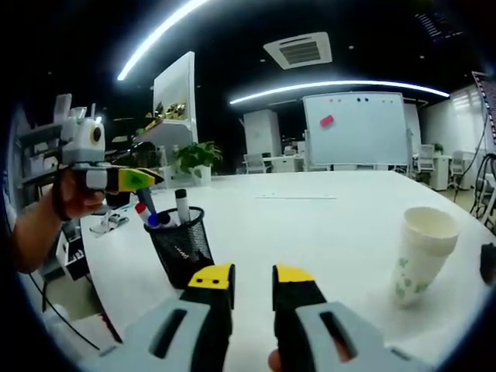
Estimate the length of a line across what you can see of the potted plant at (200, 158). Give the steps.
Actual size ~ 26.9 cm
Opposite edges: (188, 173), (213, 144)
Size in the image = sqrt((213 - 188)**2 + (173 - 144)**2) = 38 px
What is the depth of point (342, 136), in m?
1.115
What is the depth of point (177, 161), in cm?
109.6
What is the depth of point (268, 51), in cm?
183.6
